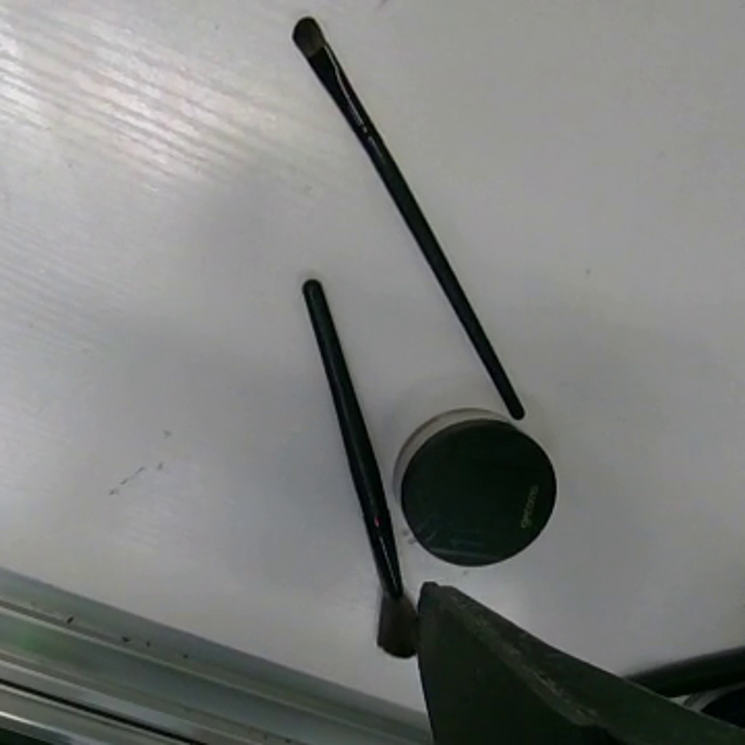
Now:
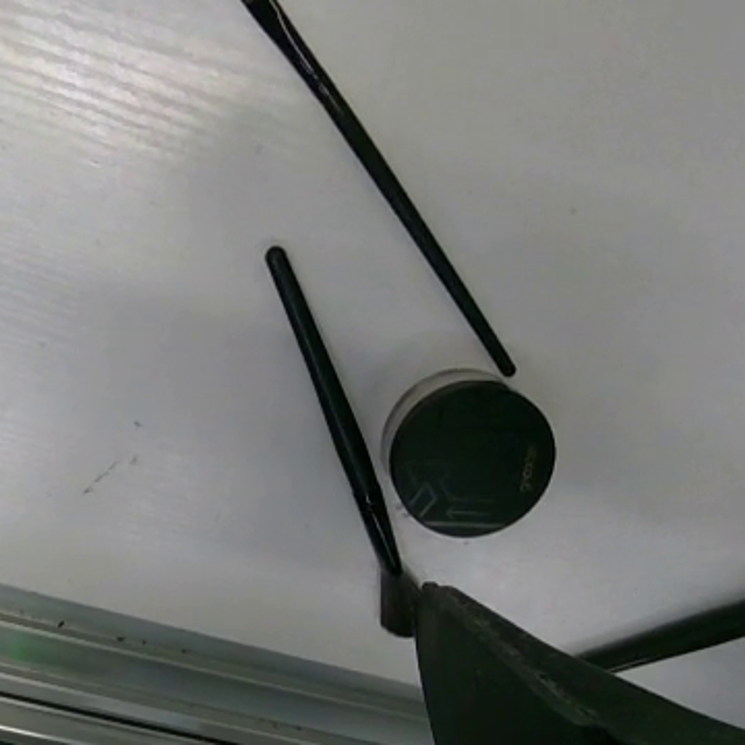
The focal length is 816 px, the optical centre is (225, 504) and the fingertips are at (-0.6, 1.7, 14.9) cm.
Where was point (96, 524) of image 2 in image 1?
[117, 525]
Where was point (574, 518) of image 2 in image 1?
[568, 560]
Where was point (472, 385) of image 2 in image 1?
[485, 424]
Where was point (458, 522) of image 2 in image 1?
[460, 551]
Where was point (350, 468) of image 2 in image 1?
[363, 491]
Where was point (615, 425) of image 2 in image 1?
[613, 475]
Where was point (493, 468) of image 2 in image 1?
[497, 502]
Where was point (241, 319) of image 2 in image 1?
[273, 344]
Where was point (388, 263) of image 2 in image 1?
[415, 305]
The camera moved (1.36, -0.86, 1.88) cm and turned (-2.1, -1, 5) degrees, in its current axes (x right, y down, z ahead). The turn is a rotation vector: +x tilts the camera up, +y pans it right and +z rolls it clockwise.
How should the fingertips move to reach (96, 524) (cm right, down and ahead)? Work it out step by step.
In image 1: (117, 525)
Lens distortion: small
Without the rotation = (117, 525) rotated by (2.1, 1, -5) degrees = (132, 504)
Disparity in x = 132 - 96 = 36 px
Pixels from centre = 132 - 225 = -93 px
Depth = (focal length * move right - pixels from centre * move ahead) / disparity = (816 * 1.36 - (-93) * 1.88) / 36 = (1109.76 - (-174.84)) / 36 = 1284.6 / 36 = 35.7 cm
Right of the camera = (x - centre x) * depth / focal length = (96 - 225) * 35.7 / 816 = -5.6 cm
Down from the camera = (y - centre y) * depth / focal length = (524 - 504) * 35.7 / 816 = 0.9 cm
Offset = (right, down, depth) - fingertips = (-5.6, 0.9, 35.7) - (-0.6, 1.7, 14.9) = (-5.0, -0.8, 20.8) cm
Is that point where the fingertips would close? no
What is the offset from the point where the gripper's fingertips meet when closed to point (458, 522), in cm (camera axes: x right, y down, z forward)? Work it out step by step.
In image 1: (460, 551)
Lens distortion: small
Without the rotation = (460, 551) rotated by (2.1, 1, -5) degrees = (477, 500)
Disparity in y = 500 - 522 = -22 px
Pixels from centre = 500 - 504 = -4 px
Depth = (focal length * move down - pixels from centre * move ahead) / disparity = (816 * (-0.86) - (-4) * 1.88) / (-22) = (-701.76 - (-7.52)) / (-22) = -694.24 / (-22) = 31.6 cm
Right of the camera = (x - centre x) * depth / focal length = (458 - 225) * 31.6 / 816 = 9.0 cm
Down from the camera = (y - centre y) * depth / focal length = (522 - 504) * 31.6 / 816 = 0.7 cm
Offset = (right, down, depth) - fingertips = (9.0, 0.7, 31.6) - (-0.6, 1.7, 14.9) = (9.6, -1.0, 16.7) cm
Is that point where the fingertips would close? no
